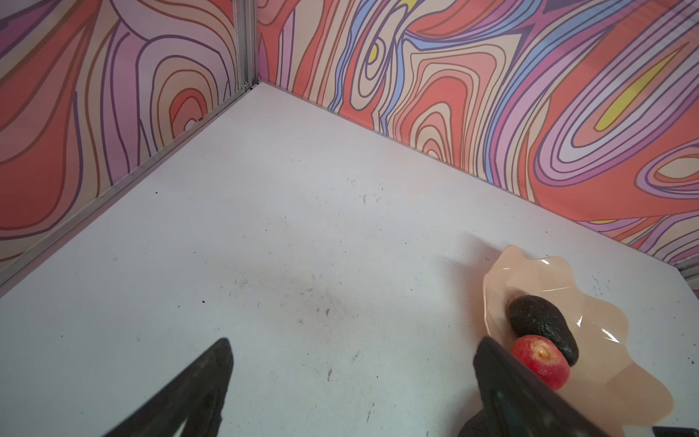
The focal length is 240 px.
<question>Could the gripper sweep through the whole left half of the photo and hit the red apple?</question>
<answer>No.</answer>
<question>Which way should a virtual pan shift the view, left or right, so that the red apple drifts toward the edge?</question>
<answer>Left.</answer>
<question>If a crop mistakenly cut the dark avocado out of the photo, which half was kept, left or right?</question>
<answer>Left.</answer>
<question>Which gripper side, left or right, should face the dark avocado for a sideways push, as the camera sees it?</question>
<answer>Right.</answer>
